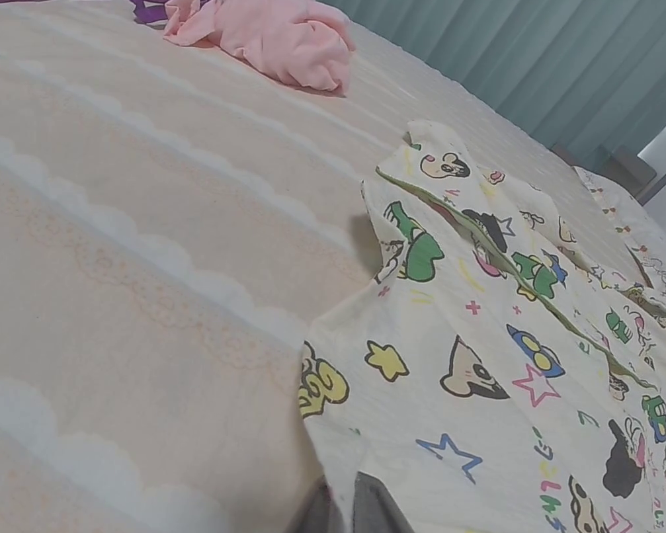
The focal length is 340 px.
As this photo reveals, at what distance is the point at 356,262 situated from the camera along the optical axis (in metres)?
0.179

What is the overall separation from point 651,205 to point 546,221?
1.273 meters

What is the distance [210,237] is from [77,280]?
0.059 metres

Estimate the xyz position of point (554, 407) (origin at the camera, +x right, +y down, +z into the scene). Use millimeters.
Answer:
(115, 71, 148)

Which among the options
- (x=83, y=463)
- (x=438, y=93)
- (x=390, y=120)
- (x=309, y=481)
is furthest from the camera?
(x=438, y=93)

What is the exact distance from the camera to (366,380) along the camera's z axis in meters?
0.121

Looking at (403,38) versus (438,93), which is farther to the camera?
(403,38)

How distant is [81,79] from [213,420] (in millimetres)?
248

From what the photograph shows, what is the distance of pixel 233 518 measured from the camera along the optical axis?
0.080 metres

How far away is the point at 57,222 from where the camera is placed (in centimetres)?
11.8

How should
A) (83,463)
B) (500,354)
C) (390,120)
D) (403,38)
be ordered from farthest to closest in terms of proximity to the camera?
(403,38) → (390,120) → (500,354) → (83,463)

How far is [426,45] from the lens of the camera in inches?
51.64

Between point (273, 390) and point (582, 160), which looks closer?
point (273, 390)

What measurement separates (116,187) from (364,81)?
423 mm

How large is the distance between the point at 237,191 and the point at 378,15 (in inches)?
60.08

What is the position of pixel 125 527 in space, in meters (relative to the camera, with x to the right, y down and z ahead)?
(-0.056, 0.067, 0.067)

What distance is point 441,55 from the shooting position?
1319mm

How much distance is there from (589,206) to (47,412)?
3.463 ft

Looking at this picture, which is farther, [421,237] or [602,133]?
[602,133]

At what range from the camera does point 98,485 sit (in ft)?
0.232

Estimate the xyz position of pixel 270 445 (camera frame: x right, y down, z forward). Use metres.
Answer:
(-0.020, 0.057, 0.099)

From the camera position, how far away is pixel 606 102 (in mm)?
1232

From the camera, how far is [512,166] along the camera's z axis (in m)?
0.561
